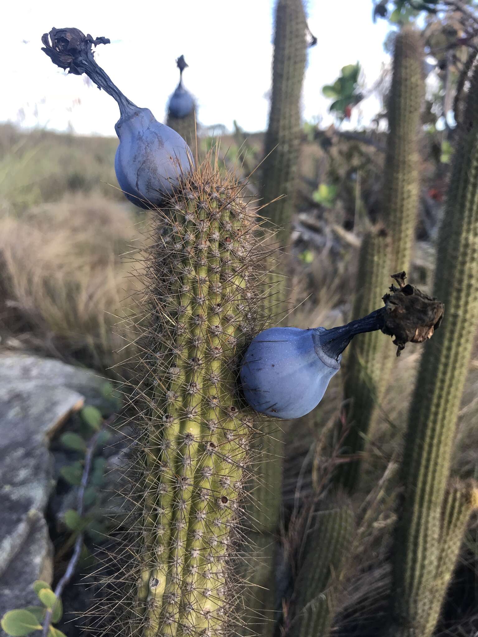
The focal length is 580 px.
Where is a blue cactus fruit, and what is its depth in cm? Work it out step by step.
Location: (134, 128)
Endpoints: (61, 29), (172, 193)
Size in pixels = sqrt((172 - 61)^2 + (193 - 29)^2) = 198 px
Actual size ≈ 7.0 cm
Depth = focal length * actual size / size in pixels = 580 * 7.0 / 198 = 20.5 cm
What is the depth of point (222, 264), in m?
0.206
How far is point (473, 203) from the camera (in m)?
0.291
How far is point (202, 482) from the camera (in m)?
0.202
